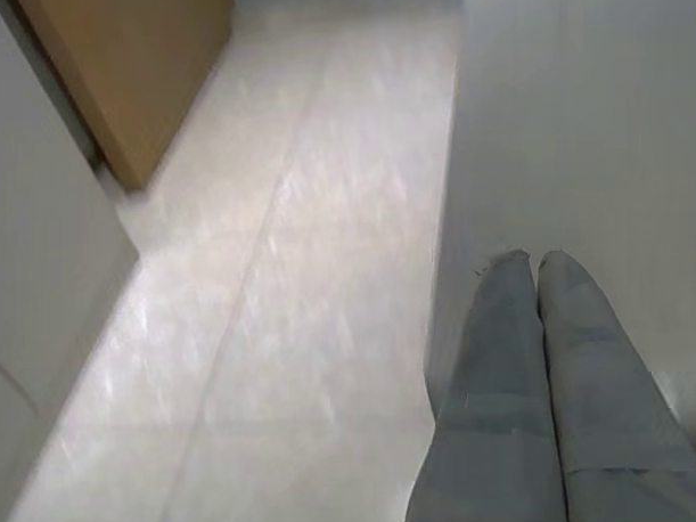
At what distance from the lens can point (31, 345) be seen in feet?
5.227

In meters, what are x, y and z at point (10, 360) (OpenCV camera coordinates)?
(-0.639, 0.196, 1.533)

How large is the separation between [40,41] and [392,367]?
1.230 metres

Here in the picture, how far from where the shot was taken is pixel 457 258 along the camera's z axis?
48.6 cm

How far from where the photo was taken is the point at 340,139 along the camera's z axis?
7.412 ft

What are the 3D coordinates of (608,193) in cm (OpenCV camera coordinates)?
(18.3, -4.9, 50.1)

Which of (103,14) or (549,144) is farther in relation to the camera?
(103,14)

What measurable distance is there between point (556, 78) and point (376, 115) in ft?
5.623

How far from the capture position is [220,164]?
2.308 metres

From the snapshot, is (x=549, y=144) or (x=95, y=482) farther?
(x=95, y=482)

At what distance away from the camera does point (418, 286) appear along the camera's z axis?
1.700 meters

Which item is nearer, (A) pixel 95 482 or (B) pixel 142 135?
(A) pixel 95 482

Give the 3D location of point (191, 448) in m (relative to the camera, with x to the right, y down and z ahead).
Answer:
(-0.304, 0.374, 1.516)

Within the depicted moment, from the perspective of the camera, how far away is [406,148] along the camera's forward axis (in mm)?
2148

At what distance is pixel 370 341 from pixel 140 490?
540 millimetres

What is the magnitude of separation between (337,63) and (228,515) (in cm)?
172.3

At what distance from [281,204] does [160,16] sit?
80.8cm

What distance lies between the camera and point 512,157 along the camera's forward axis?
21.84 inches

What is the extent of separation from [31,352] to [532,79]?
128.7 centimetres

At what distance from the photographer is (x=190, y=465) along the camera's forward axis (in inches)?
58.33

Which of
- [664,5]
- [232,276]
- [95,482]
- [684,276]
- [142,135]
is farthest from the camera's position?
[142,135]

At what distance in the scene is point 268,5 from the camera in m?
3.136

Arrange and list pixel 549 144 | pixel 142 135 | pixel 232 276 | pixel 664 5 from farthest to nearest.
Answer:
pixel 142 135, pixel 232 276, pixel 664 5, pixel 549 144
